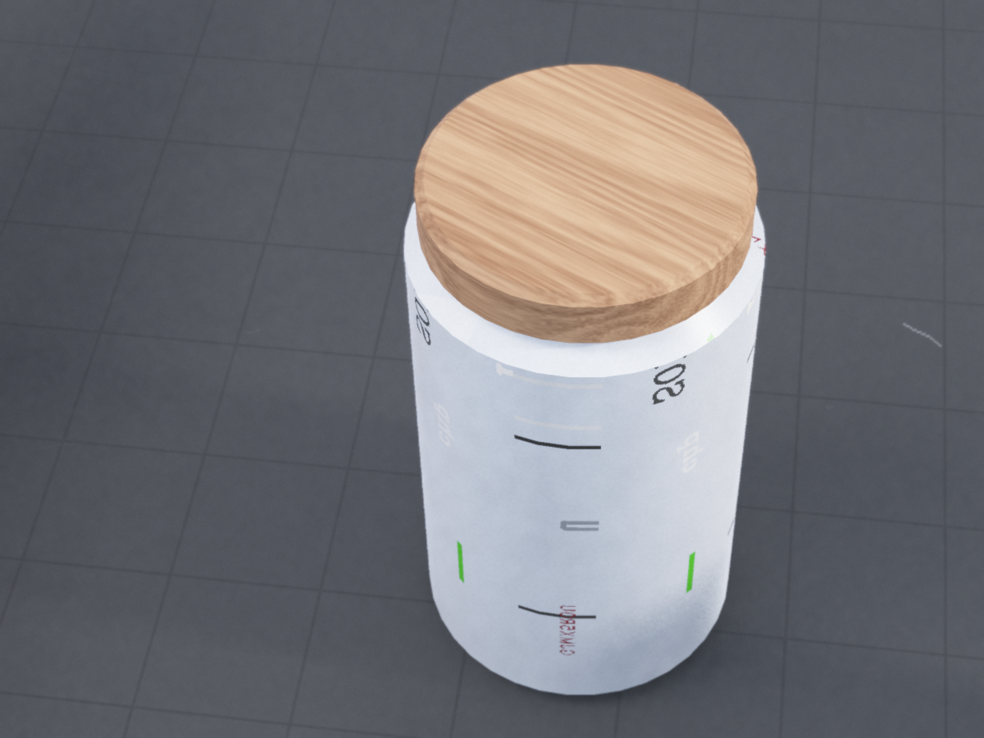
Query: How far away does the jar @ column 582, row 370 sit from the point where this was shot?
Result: 42.3 cm
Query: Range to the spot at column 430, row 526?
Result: 51.0 cm
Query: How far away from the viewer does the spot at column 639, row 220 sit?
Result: 42.4 cm
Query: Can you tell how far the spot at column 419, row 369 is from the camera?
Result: 46.2 cm
